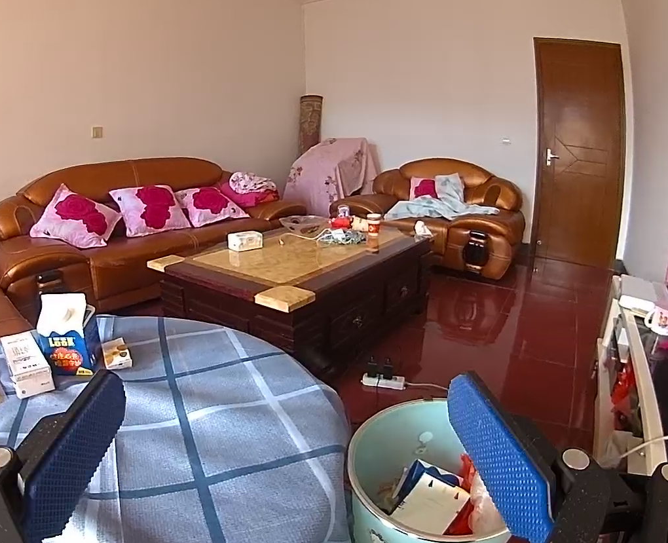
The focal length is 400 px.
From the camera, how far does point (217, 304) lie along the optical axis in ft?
4.668

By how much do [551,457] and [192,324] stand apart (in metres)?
0.621

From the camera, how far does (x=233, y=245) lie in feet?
5.836

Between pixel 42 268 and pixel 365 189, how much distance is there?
3.117 m

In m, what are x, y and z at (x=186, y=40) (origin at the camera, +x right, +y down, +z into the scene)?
(-1.285, -2.098, 3.057)

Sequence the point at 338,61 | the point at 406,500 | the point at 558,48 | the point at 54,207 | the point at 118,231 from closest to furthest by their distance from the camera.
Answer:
the point at 406,500 < the point at 54,207 < the point at 118,231 < the point at 558,48 < the point at 338,61

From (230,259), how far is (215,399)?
126.8cm

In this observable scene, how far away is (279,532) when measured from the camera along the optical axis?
0.269m

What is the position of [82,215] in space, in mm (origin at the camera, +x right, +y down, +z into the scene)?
(-1481, -333, 2054)

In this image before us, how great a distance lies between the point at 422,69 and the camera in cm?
374.8

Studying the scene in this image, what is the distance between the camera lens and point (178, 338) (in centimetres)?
58.2

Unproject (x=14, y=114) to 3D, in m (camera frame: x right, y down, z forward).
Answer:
(-2.151, -1.078, 1.962)

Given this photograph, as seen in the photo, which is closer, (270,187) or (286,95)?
(270,187)

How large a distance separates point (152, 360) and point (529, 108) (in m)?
3.888

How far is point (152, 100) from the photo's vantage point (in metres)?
2.912

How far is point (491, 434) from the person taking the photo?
3.59 inches

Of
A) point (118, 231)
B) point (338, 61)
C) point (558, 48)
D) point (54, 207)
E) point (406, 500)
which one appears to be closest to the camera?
point (406, 500)

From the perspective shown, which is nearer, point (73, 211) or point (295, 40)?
point (73, 211)

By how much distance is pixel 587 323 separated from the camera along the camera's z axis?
213.2 centimetres

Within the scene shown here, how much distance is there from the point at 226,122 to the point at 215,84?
0.400 m

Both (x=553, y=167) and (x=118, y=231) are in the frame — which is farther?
(x=553, y=167)

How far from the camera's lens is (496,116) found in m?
3.485

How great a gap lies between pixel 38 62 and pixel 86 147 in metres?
0.788
